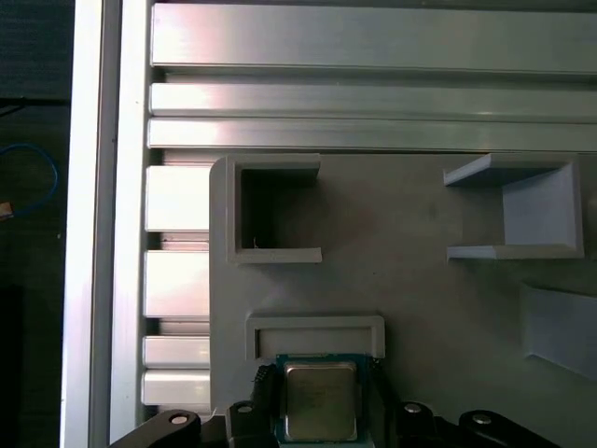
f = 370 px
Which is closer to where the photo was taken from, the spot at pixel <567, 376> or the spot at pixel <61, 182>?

spot at pixel <567, 376>

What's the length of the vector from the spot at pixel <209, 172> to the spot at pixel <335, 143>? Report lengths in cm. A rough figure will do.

6

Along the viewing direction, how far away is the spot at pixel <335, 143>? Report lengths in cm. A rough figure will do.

18

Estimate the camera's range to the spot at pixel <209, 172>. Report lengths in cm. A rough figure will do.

17

